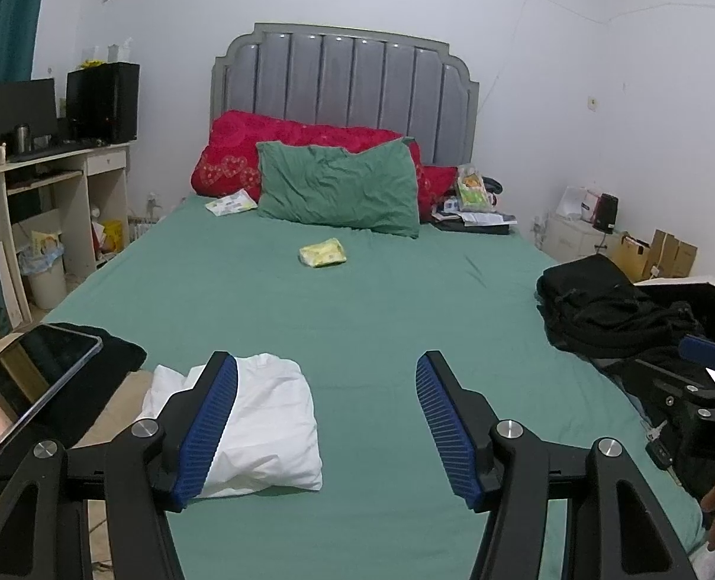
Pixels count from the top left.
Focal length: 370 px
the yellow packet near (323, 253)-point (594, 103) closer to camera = yellow packet near (323, 253)
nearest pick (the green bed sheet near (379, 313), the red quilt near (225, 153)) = green bed sheet
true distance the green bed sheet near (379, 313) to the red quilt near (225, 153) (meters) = 1.11
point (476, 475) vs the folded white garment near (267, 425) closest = point (476, 475)
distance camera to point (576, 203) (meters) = 2.14
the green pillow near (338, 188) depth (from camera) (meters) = 1.31
